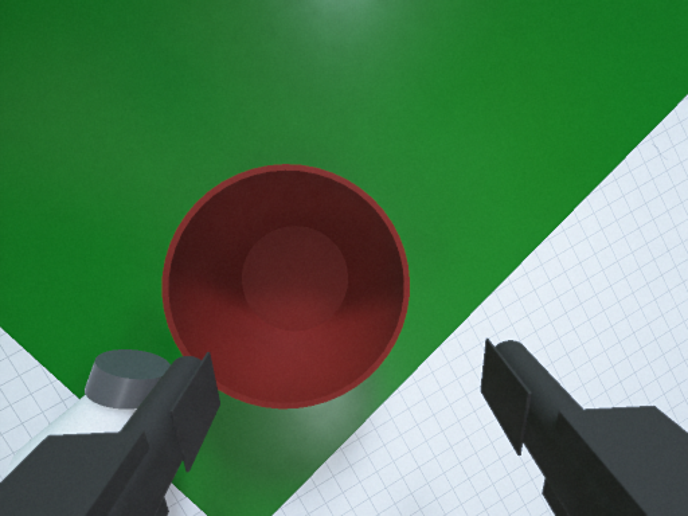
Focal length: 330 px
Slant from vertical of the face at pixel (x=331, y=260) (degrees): 90
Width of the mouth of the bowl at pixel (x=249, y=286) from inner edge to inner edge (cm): 9.6
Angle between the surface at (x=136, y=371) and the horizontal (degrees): 90
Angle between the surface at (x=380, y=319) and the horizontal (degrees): 71
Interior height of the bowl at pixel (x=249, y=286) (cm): 4.5
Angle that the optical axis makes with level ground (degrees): 84
